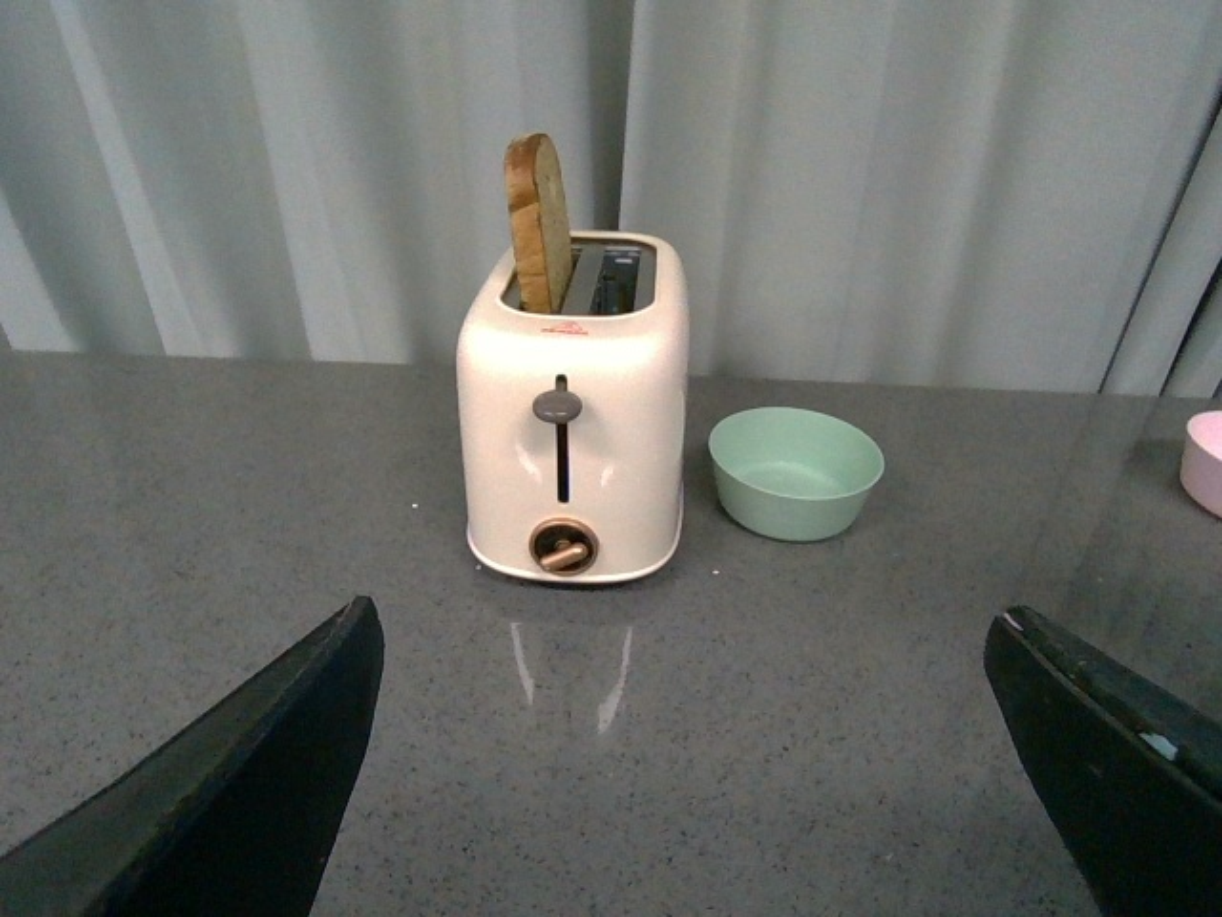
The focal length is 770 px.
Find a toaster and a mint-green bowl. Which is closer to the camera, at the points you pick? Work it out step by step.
Toaster: at (569, 392), depth ≈ 37.9 cm
Mint-green bowl: at (795, 472), depth ≈ 57.7 cm
Comparison: 37.9 < 57.7
Closer: toaster
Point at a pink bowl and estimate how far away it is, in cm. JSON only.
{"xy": [1203, 447], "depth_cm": 55.2}
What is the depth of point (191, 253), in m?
0.692
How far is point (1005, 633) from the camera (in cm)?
9.7
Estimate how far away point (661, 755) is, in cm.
36.8
